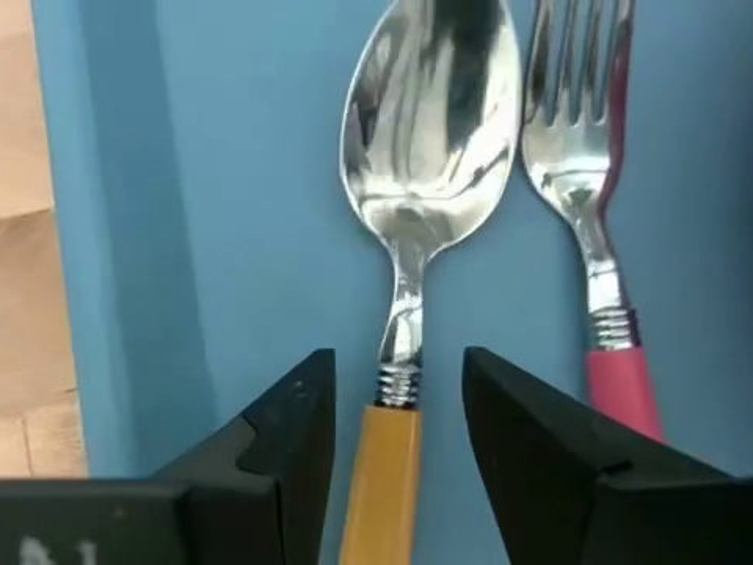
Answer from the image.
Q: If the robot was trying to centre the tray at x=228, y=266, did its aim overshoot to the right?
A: yes
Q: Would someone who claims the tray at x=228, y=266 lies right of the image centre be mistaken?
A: yes
